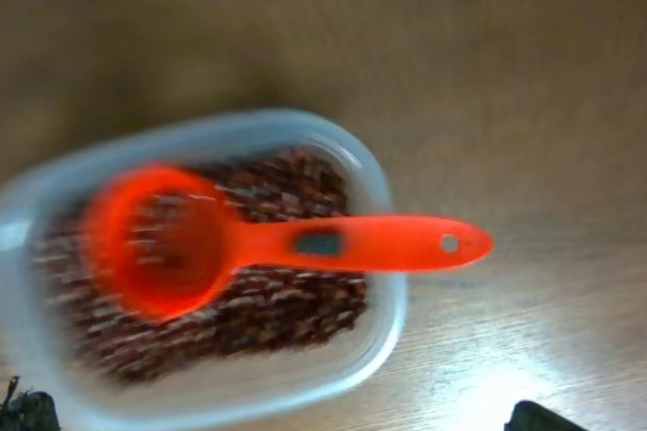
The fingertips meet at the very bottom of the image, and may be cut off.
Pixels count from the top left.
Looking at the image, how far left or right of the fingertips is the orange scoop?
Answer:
4.9 centimetres to the left
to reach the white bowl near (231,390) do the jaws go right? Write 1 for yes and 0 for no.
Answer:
0
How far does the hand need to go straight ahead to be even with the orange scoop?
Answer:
10.0 centimetres
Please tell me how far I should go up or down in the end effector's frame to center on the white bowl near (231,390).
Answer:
6.5 centimetres down
